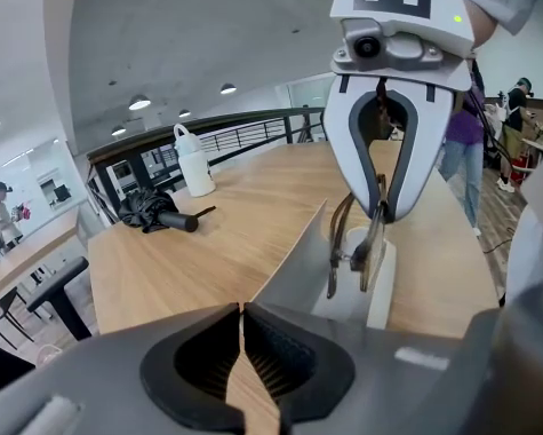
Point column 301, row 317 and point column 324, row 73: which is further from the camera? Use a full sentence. Given point column 301, row 317 and point column 324, row 73, the farther one from the lens is point column 324, row 73.
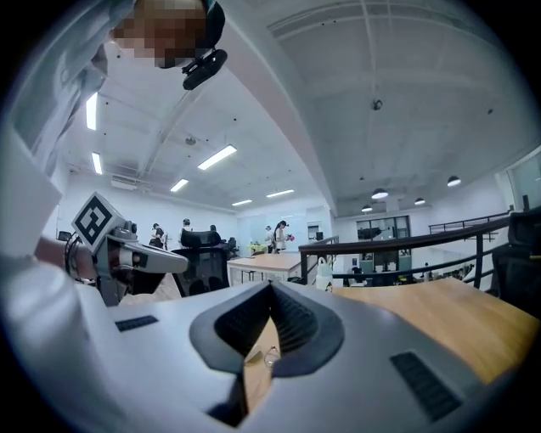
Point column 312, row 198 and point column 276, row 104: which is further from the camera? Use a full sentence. Given point column 312, row 198 and point column 276, row 104, the farther one from the lens is point column 312, row 198.
